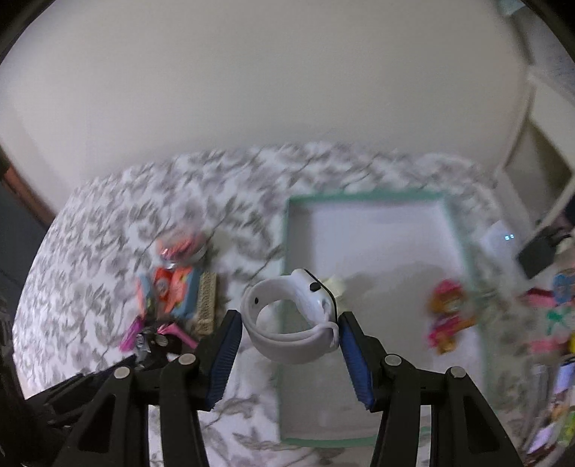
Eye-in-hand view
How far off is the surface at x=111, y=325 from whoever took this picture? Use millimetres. About 262 mm
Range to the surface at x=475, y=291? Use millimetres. About 198 mm
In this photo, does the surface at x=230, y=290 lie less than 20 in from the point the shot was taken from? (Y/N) Y
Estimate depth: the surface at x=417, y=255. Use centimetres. About 25.9 cm
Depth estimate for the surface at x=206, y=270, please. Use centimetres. About 29.5 cm
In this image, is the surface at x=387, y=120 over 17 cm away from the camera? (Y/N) Y
